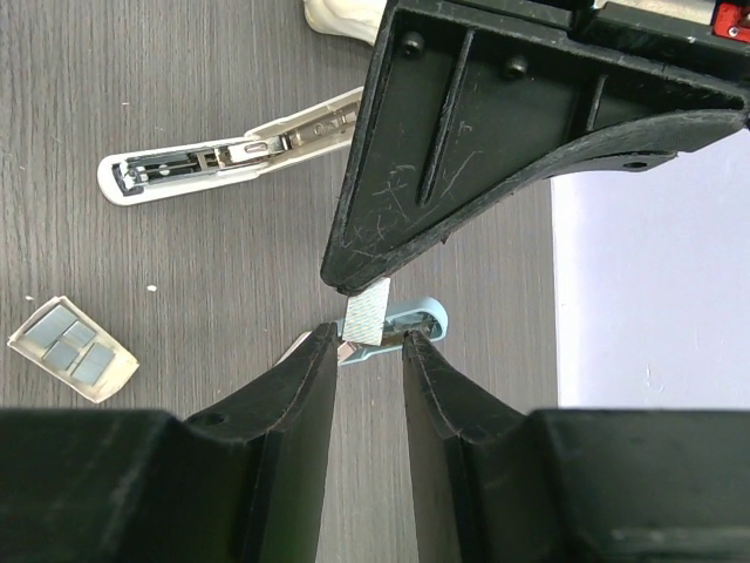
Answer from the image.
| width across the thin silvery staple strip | 1.2 centimeters |
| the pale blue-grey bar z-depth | 29.7 centimeters |
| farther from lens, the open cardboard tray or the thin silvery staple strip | the open cardboard tray |
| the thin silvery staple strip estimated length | 1.8 centimeters |
